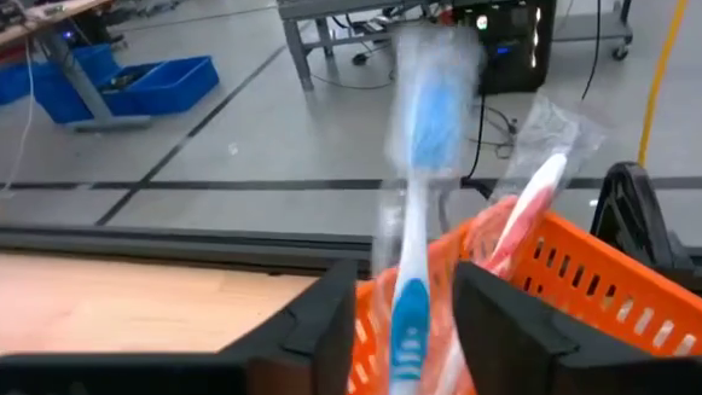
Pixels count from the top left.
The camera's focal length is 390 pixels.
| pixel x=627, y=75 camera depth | 197 cm |
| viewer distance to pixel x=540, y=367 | 6 cm |
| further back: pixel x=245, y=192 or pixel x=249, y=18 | pixel x=249, y=18 |
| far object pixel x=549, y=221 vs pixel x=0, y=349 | pixel x=0, y=349 |
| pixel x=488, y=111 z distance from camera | 195 cm |
